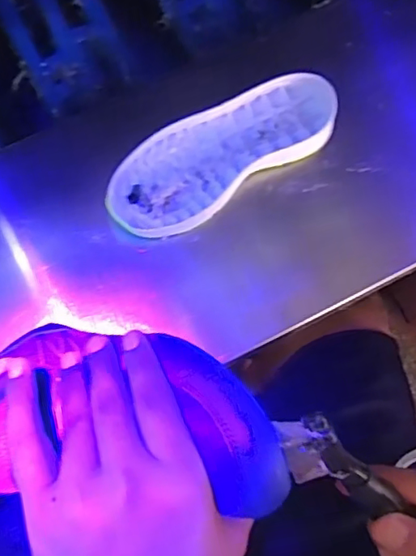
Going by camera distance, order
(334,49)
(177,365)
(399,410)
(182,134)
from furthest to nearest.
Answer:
(399,410)
(334,49)
(182,134)
(177,365)

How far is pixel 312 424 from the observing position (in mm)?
248

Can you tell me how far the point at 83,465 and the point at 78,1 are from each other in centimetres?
48.8

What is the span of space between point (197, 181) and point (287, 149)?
0.080m

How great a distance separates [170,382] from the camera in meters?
0.263

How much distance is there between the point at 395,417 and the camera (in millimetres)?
597

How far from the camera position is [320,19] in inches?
20.94

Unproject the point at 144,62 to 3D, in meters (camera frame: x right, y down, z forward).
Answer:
(-0.062, -0.197, 0.538)

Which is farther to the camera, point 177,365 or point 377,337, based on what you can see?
point 377,337

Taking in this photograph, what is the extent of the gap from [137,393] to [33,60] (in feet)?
1.302

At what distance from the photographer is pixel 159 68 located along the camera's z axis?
53.3 centimetres

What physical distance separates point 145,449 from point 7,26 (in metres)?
0.466

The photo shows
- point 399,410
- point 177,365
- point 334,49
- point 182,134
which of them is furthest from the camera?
point 399,410

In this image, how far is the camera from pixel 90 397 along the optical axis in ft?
0.874

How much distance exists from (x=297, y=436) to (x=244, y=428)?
0.079ft

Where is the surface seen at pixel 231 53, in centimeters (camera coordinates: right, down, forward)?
(1.9, -20.2, 53.9)

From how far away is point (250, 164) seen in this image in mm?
469

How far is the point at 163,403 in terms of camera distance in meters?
0.251

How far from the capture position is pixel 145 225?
44.5cm

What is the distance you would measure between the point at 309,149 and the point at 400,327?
29.4 centimetres

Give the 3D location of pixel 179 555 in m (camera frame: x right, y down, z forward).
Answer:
(-0.012, 0.115, 0.217)
